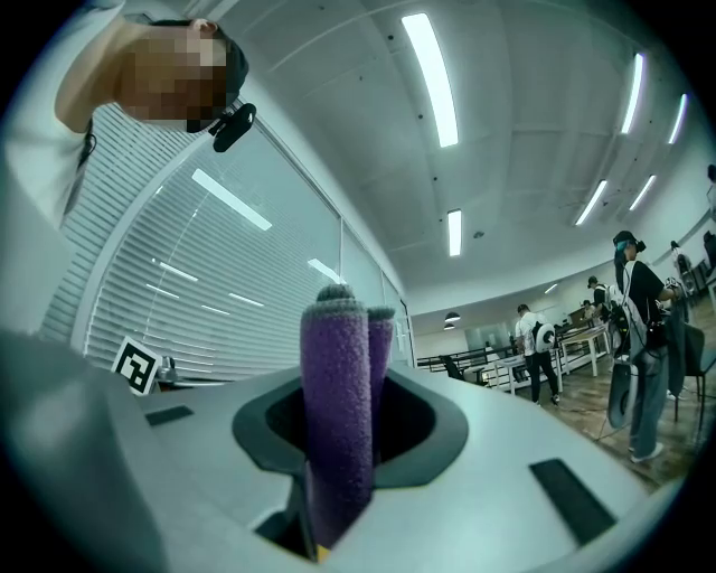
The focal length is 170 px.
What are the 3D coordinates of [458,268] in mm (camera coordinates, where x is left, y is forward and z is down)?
(-2546, 3820, -342)

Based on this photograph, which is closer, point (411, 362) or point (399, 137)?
point (399, 137)

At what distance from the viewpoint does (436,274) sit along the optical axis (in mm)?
4024

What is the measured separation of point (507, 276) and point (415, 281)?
7.431 feet

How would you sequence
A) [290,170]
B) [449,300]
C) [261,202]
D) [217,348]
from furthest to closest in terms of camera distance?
1. [449,300]
2. [290,170]
3. [261,202]
4. [217,348]

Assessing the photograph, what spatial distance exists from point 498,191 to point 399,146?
2.18m

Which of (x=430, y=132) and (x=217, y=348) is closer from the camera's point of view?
(x=217, y=348)

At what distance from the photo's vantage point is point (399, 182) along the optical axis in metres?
2.42

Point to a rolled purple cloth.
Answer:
[336, 414]

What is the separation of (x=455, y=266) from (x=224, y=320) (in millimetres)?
4509

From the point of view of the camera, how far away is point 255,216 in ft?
2.18

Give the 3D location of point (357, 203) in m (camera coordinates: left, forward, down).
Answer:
(-0.016, 2.118, -1.047)

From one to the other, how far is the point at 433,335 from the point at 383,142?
7.44 m

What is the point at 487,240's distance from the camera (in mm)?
3561

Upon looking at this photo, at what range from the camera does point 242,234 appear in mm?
590

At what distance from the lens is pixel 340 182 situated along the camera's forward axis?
1707 millimetres

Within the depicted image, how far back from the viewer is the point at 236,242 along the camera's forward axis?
1.846 feet

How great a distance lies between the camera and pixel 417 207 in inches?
112.74
